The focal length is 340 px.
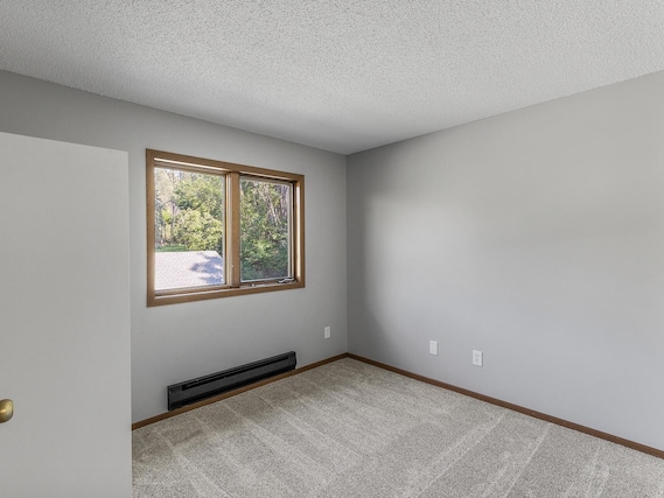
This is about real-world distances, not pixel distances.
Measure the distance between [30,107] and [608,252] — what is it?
12.1 ft

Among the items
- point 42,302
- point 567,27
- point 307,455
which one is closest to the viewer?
point 42,302

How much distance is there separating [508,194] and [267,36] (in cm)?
204

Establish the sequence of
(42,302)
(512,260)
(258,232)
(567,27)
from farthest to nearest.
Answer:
1. (258,232)
2. (512,260)
3. (567,27)
4. (42,302)

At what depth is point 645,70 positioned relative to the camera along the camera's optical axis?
1.99 meters

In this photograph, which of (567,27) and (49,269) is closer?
(49,269)

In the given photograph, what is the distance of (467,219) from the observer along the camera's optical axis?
289cm

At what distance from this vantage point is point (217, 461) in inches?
80.7

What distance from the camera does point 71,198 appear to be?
1374 mm

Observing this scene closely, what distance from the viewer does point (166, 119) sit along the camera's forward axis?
102 inches

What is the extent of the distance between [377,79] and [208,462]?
2545 millimetres

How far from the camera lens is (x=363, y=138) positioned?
3.29 metres

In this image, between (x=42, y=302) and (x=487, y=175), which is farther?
(x=487, y=175)

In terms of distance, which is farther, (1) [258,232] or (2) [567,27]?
(1) [258,232]

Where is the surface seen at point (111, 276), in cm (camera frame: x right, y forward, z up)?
(-95, 148, -12)

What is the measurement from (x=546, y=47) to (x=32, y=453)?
2921mm

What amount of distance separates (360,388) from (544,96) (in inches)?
106

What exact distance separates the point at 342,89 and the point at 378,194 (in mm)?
1477

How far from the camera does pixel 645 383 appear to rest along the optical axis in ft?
6.80

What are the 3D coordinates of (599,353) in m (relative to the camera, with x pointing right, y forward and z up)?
(1.77, 2.24, -0.69)

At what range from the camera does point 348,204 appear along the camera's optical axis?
12.9 ft

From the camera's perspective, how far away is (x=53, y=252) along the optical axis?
134 cm

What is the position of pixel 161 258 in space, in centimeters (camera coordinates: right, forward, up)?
(-132, 267, -7)
